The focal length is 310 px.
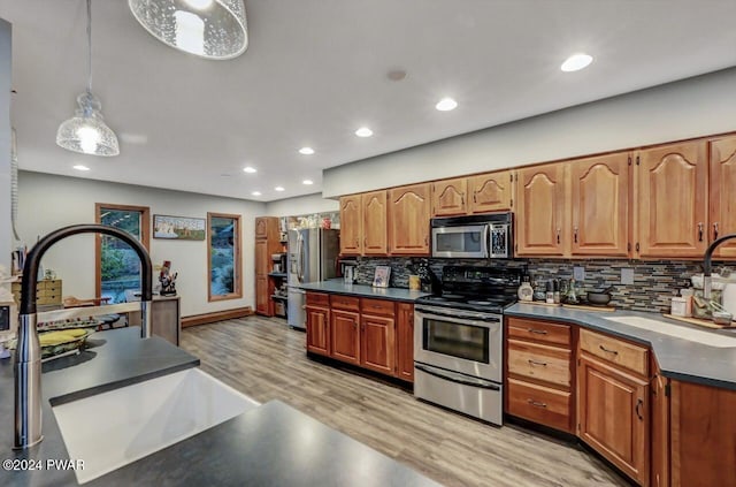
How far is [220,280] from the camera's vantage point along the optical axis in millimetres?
6578

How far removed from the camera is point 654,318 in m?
2.22

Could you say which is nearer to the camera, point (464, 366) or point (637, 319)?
point (637, 319)

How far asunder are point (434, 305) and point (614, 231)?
1.50 m

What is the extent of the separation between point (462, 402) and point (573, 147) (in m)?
2.29

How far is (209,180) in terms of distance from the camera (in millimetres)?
5000

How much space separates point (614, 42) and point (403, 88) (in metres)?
1.22

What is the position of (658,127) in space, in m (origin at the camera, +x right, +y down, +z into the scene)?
(2.06, -0.82, 2.23)

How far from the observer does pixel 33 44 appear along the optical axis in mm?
1707

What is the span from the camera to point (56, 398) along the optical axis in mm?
1024

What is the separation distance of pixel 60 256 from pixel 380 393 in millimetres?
4959

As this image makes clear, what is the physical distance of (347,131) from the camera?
3041mm

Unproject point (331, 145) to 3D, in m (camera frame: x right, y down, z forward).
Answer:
(-0.39, -1.07, 3.43)

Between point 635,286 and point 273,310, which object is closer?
point 635,286

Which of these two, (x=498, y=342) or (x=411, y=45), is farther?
(x=498, y=342)

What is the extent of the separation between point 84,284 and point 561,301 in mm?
6318

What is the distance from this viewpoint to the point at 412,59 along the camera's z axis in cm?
189

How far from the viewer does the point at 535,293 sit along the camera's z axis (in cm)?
289

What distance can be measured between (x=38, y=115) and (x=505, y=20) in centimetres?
356

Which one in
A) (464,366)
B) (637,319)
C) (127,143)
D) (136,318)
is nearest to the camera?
(637,319)

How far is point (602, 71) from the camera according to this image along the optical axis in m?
2.04

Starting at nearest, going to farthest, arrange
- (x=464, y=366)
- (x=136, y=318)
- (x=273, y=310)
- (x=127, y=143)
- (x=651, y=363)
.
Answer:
(x=651, y=363)
(x=464, y=366)
(x=127, y=143)
(x=136, y=318)
(x=273, y=310)

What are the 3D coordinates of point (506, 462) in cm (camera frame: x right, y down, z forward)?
(92, 145, 209)
